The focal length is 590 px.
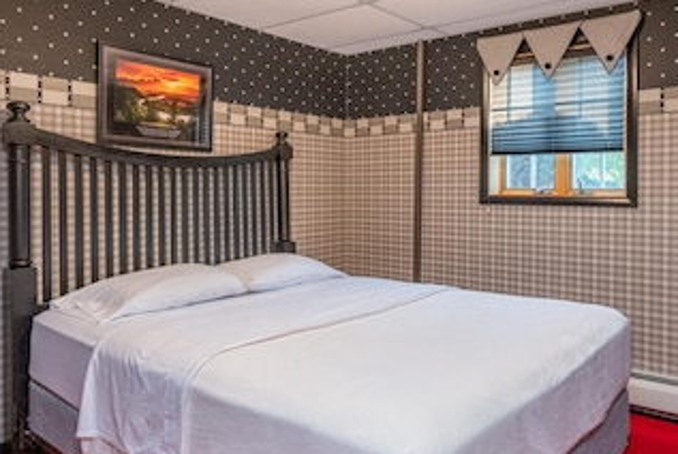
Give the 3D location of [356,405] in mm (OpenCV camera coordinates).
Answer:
(51, 480, 1612)

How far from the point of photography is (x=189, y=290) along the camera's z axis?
296cm

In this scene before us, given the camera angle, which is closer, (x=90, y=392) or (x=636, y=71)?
(x=90, y=392)

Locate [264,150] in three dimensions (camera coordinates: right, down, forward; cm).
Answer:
(-53, -55, 423)

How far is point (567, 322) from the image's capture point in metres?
2.45

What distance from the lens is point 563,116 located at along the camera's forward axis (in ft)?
12.6

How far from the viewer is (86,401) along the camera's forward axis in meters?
2.38

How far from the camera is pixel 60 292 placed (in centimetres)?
315

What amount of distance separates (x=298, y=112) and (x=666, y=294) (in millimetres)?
2876

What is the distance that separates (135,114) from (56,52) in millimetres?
521

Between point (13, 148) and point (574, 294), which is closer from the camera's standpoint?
point (13, 148)

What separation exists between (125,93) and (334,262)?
86.1 inches

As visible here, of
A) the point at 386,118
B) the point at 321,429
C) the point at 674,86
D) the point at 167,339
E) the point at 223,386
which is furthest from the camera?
the point at 386,118

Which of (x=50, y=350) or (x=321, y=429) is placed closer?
(x=321, y=429)

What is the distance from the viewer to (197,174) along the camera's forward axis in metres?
3.81

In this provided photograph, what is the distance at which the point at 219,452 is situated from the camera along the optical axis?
72.5 inches

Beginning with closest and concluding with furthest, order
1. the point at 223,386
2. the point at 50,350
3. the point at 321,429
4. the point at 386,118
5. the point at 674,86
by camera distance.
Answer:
the point at 321,429 → the point at 223,386 → the point at 50,350 → the point at 674,86 → the point at 386,118

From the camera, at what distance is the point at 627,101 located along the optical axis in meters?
3.54

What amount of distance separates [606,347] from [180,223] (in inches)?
98.8

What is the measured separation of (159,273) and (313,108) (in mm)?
2156

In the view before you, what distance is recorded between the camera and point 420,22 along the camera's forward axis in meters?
3.98

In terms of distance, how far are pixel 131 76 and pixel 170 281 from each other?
4.39ft

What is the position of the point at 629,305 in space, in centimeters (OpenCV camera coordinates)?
(182, 48, 357)
